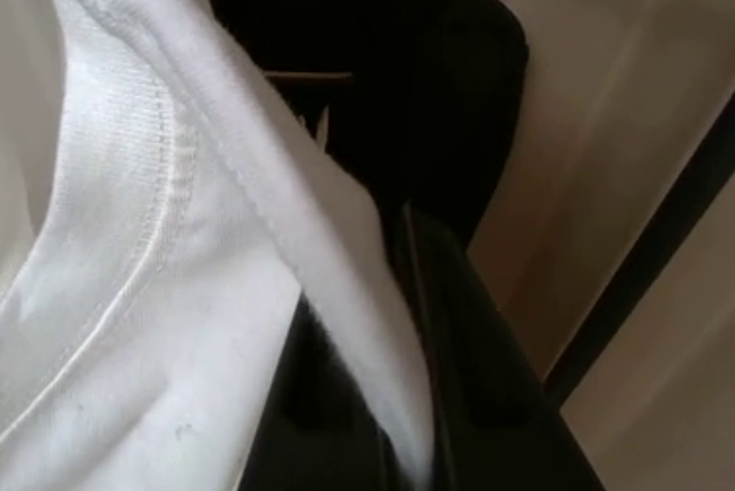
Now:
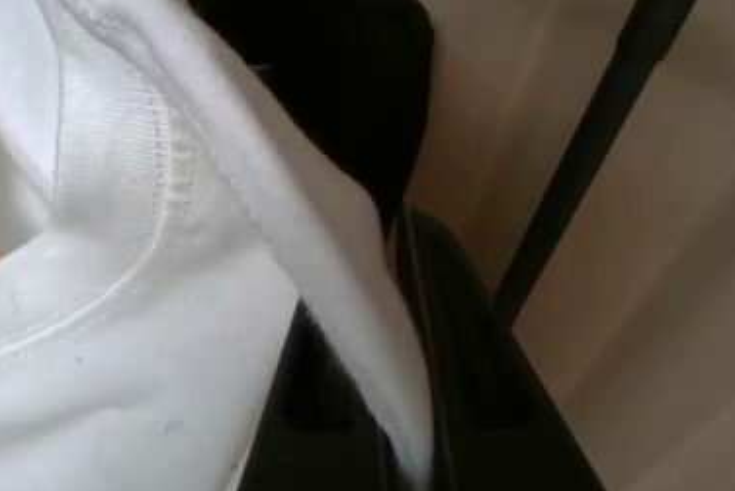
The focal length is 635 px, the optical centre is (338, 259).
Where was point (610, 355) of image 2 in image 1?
[688, 389]
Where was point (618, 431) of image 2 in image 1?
[691, 470]
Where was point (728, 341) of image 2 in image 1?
out of view
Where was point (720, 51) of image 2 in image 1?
out of view
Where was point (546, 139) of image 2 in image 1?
[633, 158]
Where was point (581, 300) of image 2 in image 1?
[659, 329]
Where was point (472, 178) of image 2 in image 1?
[548, 195]
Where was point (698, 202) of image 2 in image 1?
out of view
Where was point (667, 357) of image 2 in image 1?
out of view
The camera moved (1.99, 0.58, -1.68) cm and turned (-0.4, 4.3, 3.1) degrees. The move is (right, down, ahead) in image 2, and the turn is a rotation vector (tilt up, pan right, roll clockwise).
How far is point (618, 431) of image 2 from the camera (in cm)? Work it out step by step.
In image 1: (691, 470)
Lens distortion: small
With the camera's turn undone = (691, 470) rotated by (0.4, -4.3, -3.1) degrees = (641, 440)
Shift in x = 641 - 618 = 23 px
Pixels from centre = 641 - 338 = 303 px
Depth = (focal length * move right - pixels from centre * move ahead) / shift = (635 * 1.99 - 303 * (-1.68)) / 23 = (1263.65 - (-509.04)) / 23 = 1772.69 / 23 = 77.1 cm
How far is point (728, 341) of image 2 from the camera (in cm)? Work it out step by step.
In image 1: out of view, so can't triangulate
Depth: about 61.0 cm
